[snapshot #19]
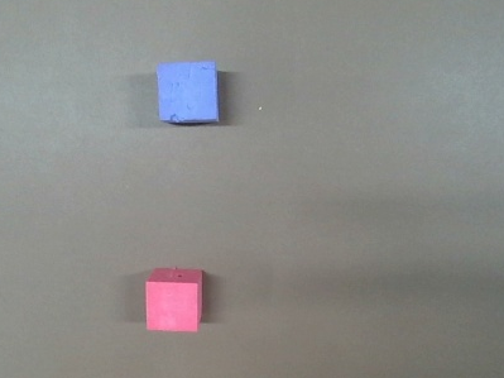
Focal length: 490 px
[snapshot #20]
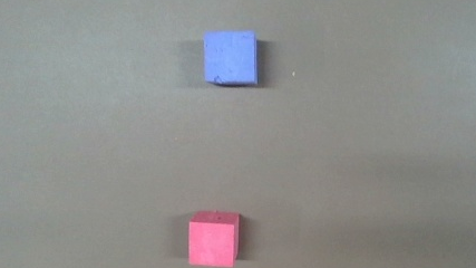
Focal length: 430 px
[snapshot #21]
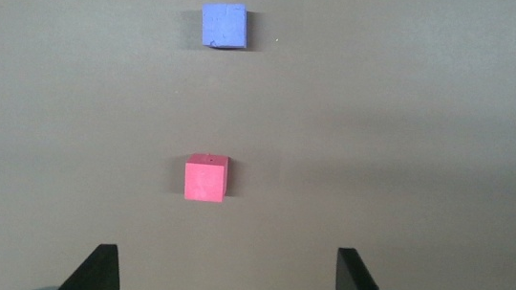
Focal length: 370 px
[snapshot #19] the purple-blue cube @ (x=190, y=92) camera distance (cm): 51.5
